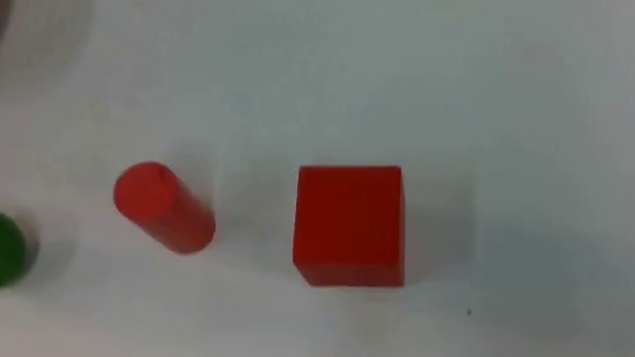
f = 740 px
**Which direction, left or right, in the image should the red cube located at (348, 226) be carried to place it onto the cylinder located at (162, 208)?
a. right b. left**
b

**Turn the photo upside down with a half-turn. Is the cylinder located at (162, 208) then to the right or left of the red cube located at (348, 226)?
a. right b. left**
a

